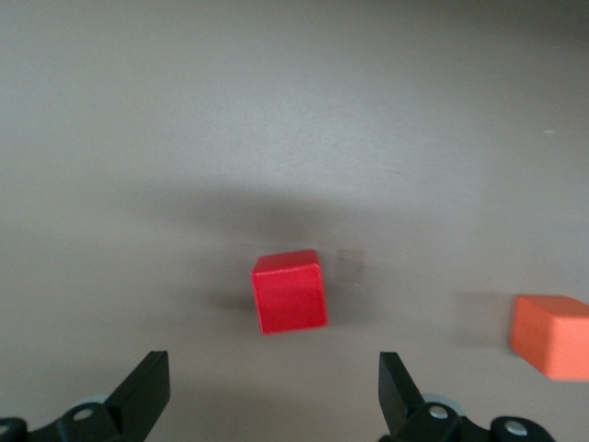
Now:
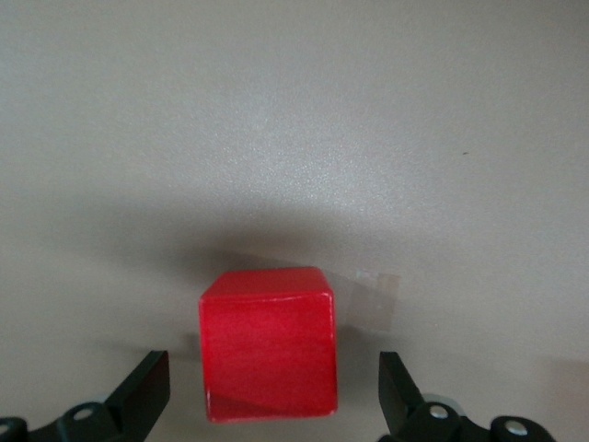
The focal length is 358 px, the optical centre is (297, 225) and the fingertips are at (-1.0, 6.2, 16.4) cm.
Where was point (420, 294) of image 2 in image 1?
[378, 260]
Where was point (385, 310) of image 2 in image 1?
[357, 271]
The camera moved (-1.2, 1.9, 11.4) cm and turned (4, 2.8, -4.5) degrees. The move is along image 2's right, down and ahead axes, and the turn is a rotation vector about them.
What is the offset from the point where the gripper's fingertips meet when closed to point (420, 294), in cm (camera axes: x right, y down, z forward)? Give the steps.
In image 1: (378, 260)
Lens distortion: small
Without the rotation = (378, 260) rotated by (-4, -2.8, 4.5) degrees = (357, 291)
Parallax in x = 357 - 420 = -63 px
Pixels from centre = 357 - 297 = 60 px
Depth = (focal length × move right - pixels from centre × move ahead) / parallax = (358 × (-1.2) - 60 × 11.4) / (-63) = (-429.6 - 684) / (-63) = -1113.6 / (-63) = 17.7 cm
Right of the camera = (x - centre x) × depth / focal length = (420 - 297) × 17.7 / 358 = 6.1 cm
Down from the camera = (y - centre y) × depth / focal length = (294 - 225) × 17.7 / 358 = 3.4 cm
From the fingertips = (right, down, depth) - fingertips = (6.1, 3.4, 17.7) - (-1.0, 6.2, 16.4) = (7.1, -2.8, 1.3) cm
If I closed now, would that point be between the fingertips? no
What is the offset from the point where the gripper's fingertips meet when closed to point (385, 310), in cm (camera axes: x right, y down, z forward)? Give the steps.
In image 1: (357, 271)
Lens distortion: small
Without the rotation = (357, 271) rotated by (-4, -2.8, 4.5) degrees = (335, 300)
Parallax in x = 335 - 385 = -50 px
Pixels from centre = 335 - 297 = 38 px
Depth = (focal length × move right - pixels from centre × move ahead) / parallax = (358 × (-1.2) - 38 × 11.4) / (-50) = (-429.6 - 433.2) / (-50) = -862.8 / (-50) = 17.3 cm
Right of the camera = (x - centre x) × depth / focal length = (385 - 297) × 17.3 / 358 = 4.3 cm
Down from the camera = (y - centre y) × depth / focal length = (310 - 225) × 17.3 / 358 = 4.1 cm
From the fingertips = (right, down, depth) - fingertips = (4.3, 4.1, 17.3) - (-1.0, 6.2, 16.4) = (5.3, -2.1, 0.9) cm
If I closed now, would that point be between the fingertips? no
